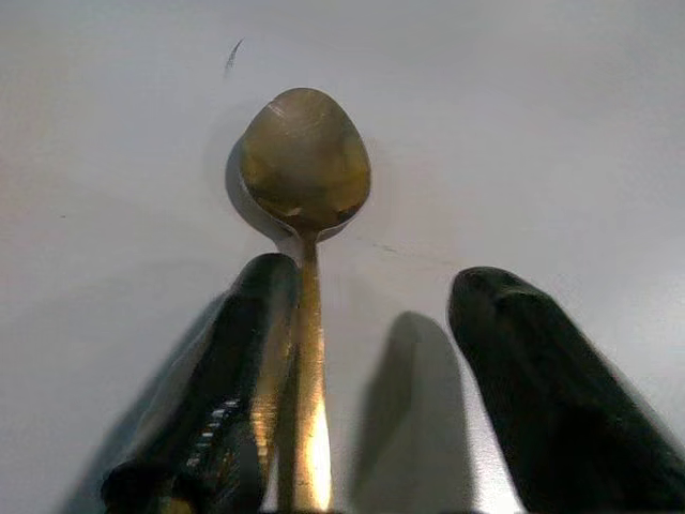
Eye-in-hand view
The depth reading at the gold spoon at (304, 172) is 122 millimetres.
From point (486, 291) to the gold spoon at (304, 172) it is 62 millimetres.
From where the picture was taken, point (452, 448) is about 96 millimetres away.
